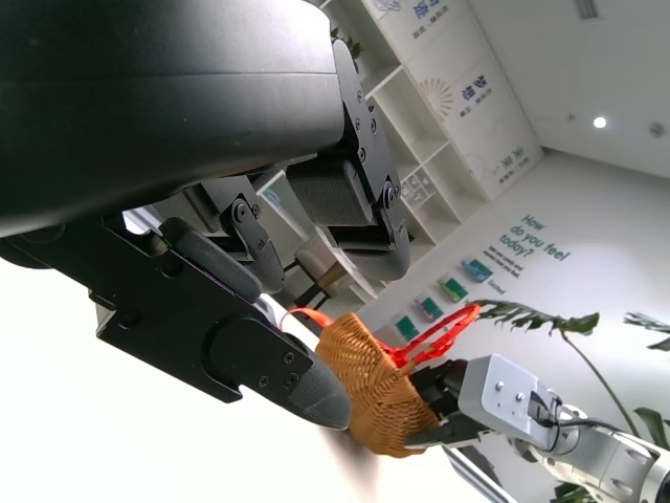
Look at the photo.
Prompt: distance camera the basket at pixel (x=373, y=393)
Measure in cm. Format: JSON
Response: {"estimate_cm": 47.6}

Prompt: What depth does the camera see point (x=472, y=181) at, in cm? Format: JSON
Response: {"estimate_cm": 408.1}

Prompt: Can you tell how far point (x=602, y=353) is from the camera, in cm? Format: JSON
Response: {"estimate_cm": 258.6}

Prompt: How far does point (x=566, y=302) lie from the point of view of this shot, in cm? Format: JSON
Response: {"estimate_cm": 294.9}

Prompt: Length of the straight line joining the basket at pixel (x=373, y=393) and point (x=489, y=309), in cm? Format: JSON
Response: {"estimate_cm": 186.5}

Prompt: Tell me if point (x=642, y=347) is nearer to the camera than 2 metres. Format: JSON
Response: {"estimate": false}

